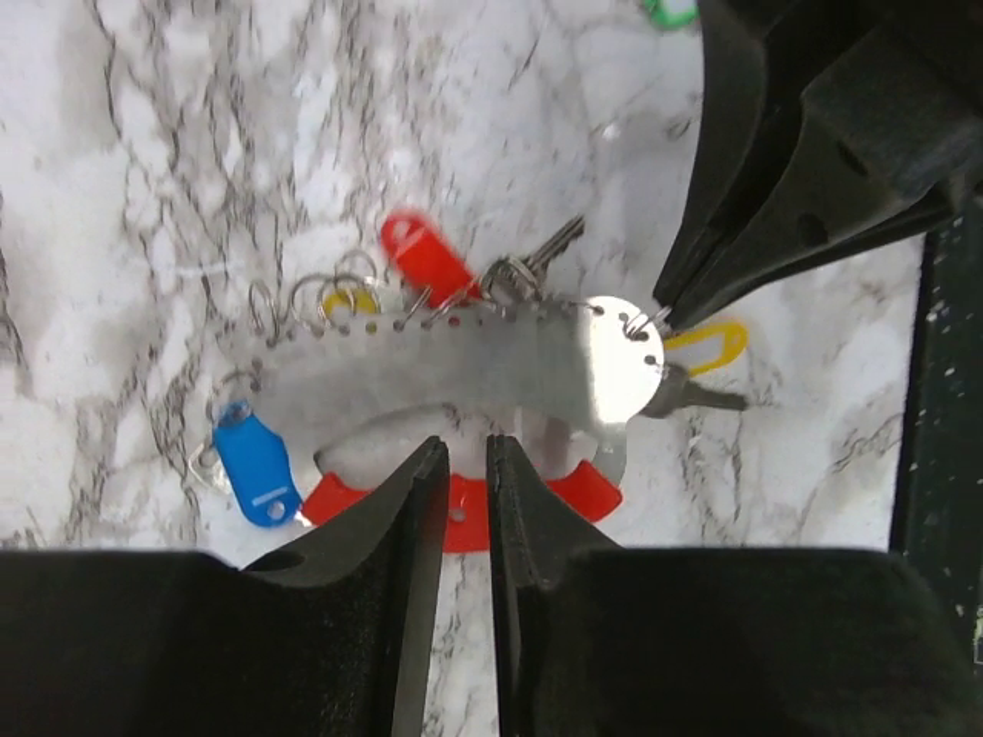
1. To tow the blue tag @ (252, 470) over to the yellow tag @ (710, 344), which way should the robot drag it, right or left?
right
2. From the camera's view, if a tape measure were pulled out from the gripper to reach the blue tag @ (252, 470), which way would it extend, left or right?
left
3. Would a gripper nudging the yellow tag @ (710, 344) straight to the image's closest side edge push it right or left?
right
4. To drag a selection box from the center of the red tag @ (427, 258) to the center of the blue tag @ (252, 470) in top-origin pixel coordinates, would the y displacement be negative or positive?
positive
